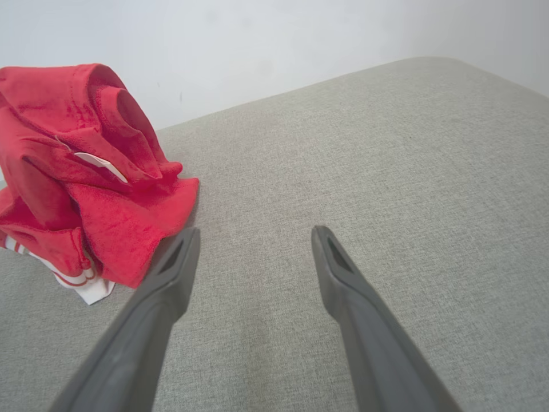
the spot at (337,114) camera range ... 346 millimetres
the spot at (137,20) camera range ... 521 millimetres
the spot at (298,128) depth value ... 336 millimetres
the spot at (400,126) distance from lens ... 299 millimetres
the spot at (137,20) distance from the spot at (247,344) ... 601 millimetres
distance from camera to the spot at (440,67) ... 412 millimetres
